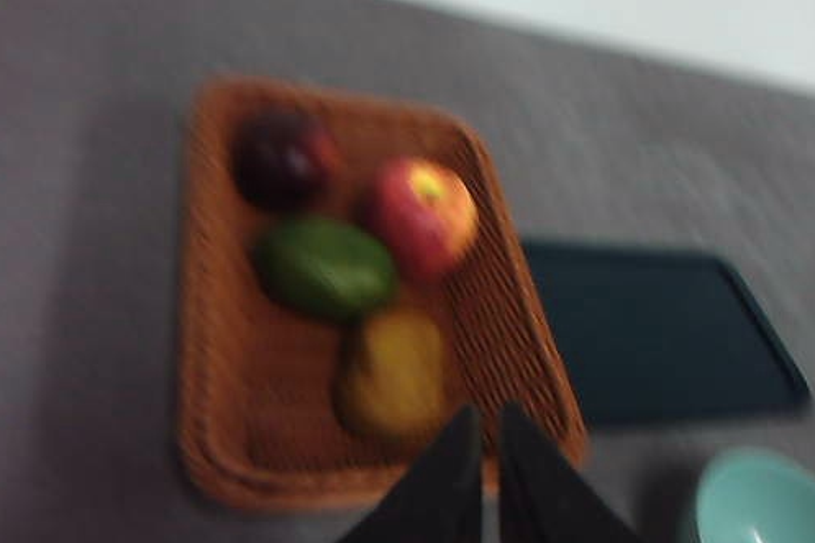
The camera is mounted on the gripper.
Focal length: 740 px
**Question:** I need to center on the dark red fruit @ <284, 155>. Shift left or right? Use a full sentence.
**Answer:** Measured against the claw, the dark red fruit @ <284, 155> lies left.

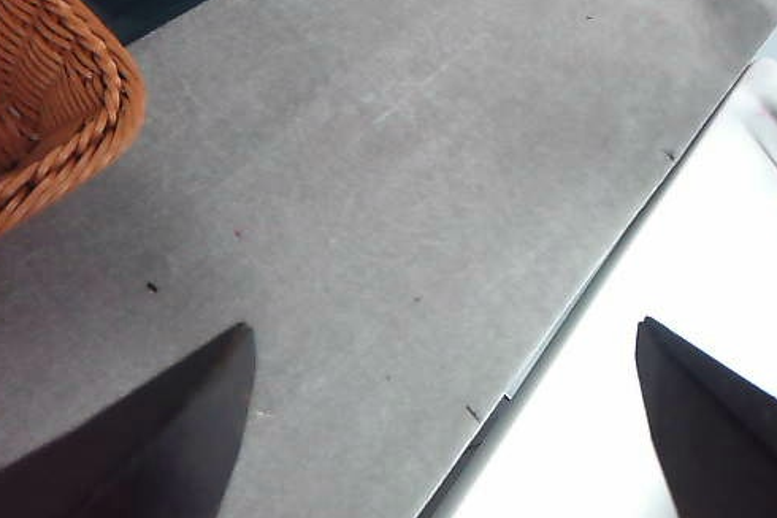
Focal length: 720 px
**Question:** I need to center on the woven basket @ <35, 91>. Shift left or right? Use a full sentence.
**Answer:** Measured against the claw, the woven basket @ <35, 91> lies left.

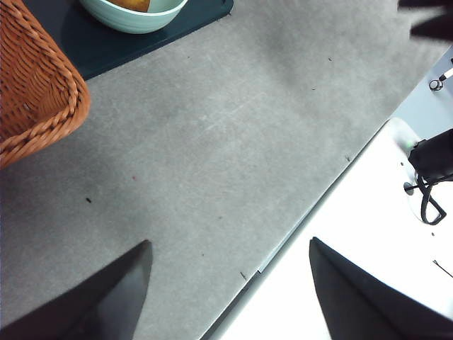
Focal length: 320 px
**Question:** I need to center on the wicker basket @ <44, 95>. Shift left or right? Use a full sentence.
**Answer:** Measured against the claw, the wicker basket @ <44, 95> lies left.

